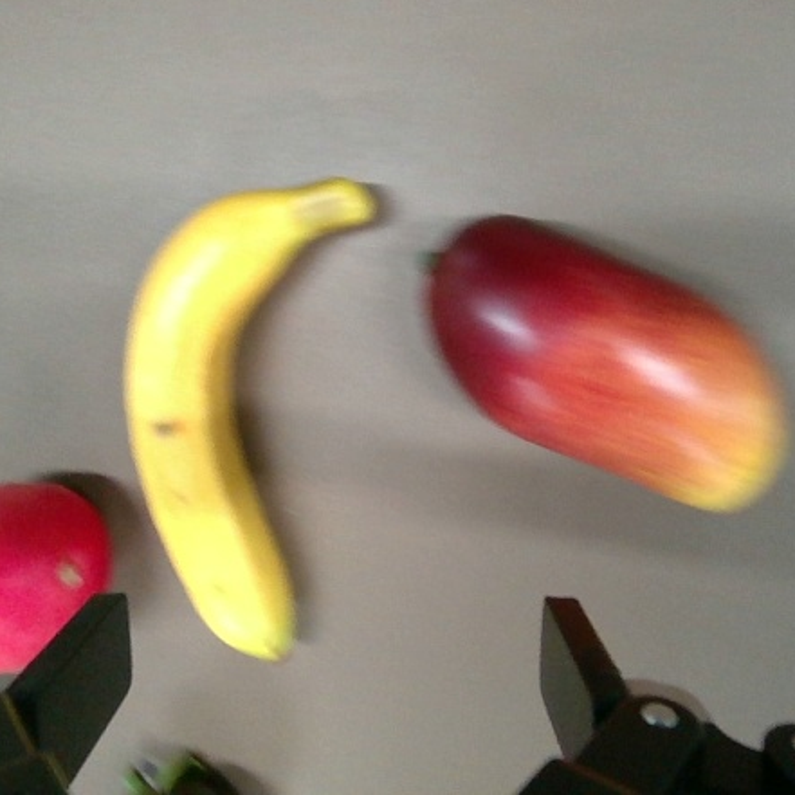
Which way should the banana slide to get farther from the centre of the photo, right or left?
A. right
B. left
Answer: B.
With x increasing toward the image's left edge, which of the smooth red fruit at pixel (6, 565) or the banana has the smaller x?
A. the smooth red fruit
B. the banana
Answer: B.
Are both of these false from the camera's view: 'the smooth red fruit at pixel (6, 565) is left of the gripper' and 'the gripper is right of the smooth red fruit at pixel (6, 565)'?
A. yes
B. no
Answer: B.
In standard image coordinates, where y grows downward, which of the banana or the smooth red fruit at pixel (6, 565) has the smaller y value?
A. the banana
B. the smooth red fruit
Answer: A.
